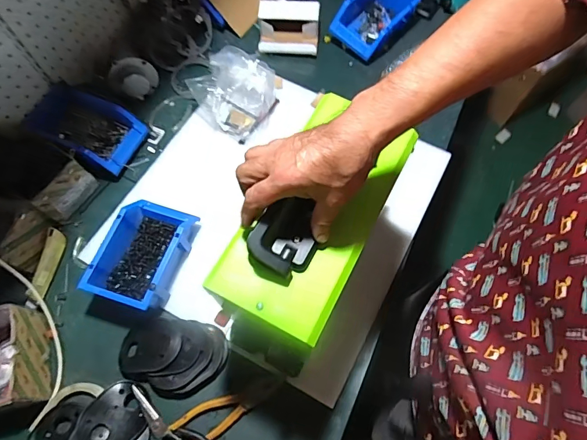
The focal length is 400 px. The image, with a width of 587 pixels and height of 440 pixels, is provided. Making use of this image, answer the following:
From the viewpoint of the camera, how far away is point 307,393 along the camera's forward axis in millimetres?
641

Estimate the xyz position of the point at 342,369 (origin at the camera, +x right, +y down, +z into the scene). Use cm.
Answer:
(8.2, 24.7, 67.1)

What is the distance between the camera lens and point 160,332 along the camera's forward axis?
0.657 meters

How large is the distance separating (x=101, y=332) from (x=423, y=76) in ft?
2.092

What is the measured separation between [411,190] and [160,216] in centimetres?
49.9

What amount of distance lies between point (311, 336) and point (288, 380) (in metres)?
0.261

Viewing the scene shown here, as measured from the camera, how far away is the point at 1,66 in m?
0.674

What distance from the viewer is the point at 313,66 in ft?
2.983

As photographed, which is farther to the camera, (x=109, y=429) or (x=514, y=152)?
(x=514, y=152)

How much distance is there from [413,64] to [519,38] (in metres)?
0.084

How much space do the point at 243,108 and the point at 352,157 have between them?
1.697 ft

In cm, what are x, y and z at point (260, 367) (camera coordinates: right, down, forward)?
(-5.2, 23.6, 65.2)

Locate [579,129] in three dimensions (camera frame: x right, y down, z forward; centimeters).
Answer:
(22.3, -7.1, 30.6)

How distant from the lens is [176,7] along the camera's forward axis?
878 millimetres

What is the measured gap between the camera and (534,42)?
1.062 ft

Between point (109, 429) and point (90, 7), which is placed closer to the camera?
point (109, 429)

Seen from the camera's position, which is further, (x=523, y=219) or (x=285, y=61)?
(x=285, y=61)

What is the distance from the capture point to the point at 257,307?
0.429 metres

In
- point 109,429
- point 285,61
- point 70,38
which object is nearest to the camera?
point 109,429

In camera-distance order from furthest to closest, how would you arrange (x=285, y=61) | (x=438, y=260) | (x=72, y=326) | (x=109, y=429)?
1. (x=438, y=260)
2. (x=285, y=61)
3. (x=72, y=326)
4. (x=109, y=429)

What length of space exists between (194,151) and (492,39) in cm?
62.7

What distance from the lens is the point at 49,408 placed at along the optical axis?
619mm

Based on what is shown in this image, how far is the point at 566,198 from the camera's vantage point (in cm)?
25.6
